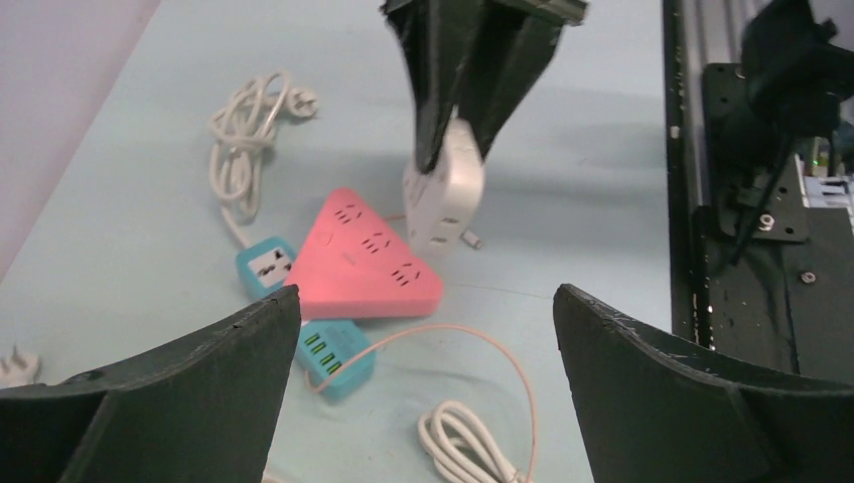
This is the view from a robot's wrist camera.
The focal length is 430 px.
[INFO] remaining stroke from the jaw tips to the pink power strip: 13.5 cm
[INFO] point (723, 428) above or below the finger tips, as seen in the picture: Below
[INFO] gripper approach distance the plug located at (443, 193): 5.7 cm
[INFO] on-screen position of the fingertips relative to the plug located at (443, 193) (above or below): Below
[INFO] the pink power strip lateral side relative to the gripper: Left
